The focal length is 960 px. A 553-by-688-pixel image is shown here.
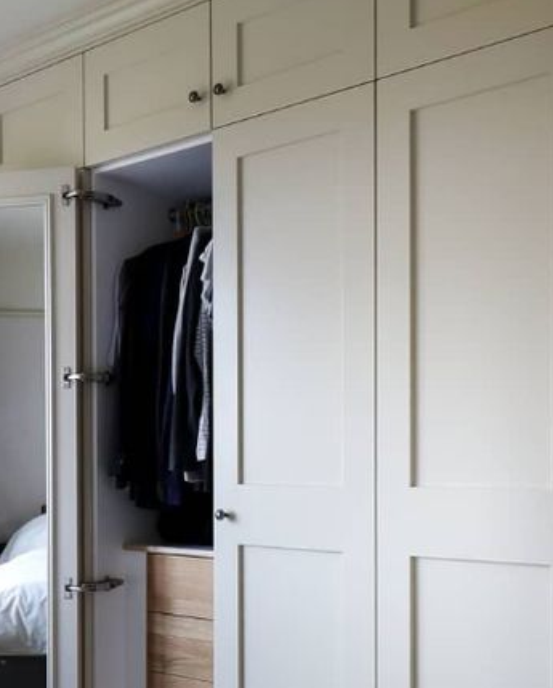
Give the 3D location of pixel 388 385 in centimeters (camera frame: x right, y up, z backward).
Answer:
(26, -10, -222)

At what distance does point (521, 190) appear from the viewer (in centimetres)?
204

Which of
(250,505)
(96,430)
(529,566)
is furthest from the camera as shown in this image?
(96,430)

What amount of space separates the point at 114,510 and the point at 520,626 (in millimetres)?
1441

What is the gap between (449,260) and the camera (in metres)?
2.14

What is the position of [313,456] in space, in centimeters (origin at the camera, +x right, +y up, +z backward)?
(9, -28, -238)

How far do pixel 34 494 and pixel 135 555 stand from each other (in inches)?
14.5

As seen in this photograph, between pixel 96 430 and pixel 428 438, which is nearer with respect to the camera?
pixel 428 438

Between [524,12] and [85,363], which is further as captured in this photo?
[85,363]

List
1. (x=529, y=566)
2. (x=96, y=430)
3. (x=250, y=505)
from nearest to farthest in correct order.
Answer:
(x=529, y=566), (x=250, y=505), (x=96, y=430)

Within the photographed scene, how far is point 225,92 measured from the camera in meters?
2.63

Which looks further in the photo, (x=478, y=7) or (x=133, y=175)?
(x=133, y=175)

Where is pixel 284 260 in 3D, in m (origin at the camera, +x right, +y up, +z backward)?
(0.02, 0.21, -2.48)

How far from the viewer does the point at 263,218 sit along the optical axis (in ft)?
8.30

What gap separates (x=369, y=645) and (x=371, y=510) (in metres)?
0.32

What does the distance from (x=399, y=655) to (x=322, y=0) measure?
1599 millimetres

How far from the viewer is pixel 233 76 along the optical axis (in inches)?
103

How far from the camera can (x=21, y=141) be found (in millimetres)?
3246

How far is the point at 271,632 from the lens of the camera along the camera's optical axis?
2439mm

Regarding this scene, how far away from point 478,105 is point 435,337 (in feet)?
1.70

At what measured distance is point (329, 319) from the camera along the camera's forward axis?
7.79ft

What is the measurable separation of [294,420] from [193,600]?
0.75 metres

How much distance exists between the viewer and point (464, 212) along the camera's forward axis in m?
2.13
